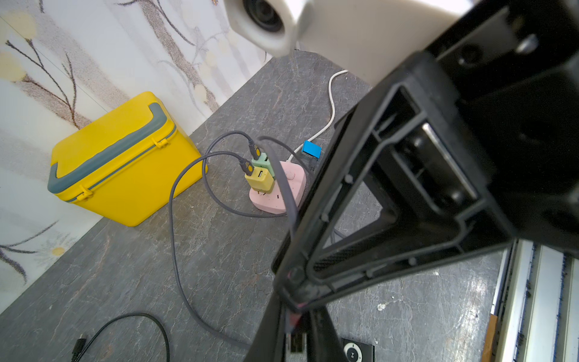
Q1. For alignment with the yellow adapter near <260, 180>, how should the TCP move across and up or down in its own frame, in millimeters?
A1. You'd move 59 mm to the left and 71 mm down.

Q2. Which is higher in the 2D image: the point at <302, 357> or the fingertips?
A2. In the 2D image, the fingertips appear higher than the point at <302, 357>.

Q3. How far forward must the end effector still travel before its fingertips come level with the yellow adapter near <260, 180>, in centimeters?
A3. The yellow adapter near <260, 180> is 24.6 cm ahead.

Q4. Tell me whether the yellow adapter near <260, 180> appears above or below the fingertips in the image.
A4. In the image, the yellow adapter near <260, 180> is above the fingertips.

